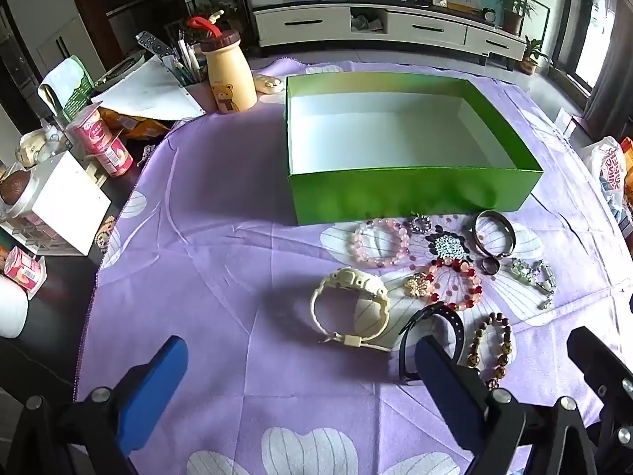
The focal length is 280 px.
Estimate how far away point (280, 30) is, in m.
1.316
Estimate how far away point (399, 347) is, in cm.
21.5
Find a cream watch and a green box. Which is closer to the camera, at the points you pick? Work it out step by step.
Cream watch: pixel (349, 278), depth ≈ 20.7 cm
Green box: pixel (379, 144), depth ≈ 33.0 cm
Compare the depths: 20.7 < 33.0
Closer: cream watch
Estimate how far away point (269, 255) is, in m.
0.268
